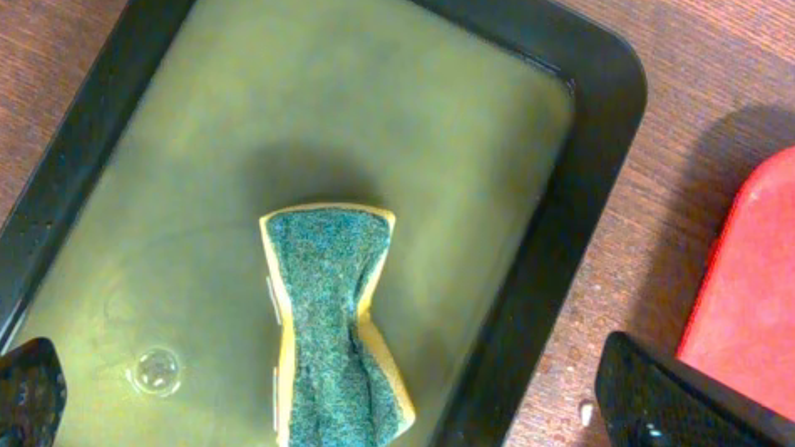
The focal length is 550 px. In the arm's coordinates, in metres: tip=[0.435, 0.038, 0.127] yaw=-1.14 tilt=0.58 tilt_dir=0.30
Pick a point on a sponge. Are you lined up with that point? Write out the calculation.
Sponge: pixel (342, 404)
Spot straight below the gripper: (307, 300)
Error right in the picture ~ 0.013 m
Error up in the picture ~ -0.037 m
Picture right, in the arm's axes = (cos(yaw), sin(yaw)) = (cos(-1.14), sin(-1.14)) = (0.418, -0.909)
Picture up, in the arm's axes = (-sin(yaw), cos(yaw)) = (0.909, 0.418)
Move = error right * picture right + error up * picture up = 0.013 * (0.418, -0.909) + (-0.037) * (0.909, 0.418) = (-0.028, -0.027) m
Target = tip + move = (0.435, 0.038) + (-0.028, -0.027) = (0.407, 0.011) m
Distance to move = sqrt((-0.028)**2 + (-0.027)**2) = 0.039 m
Lined up (within 0.02 m)? 0.039 >= 0.02, so no
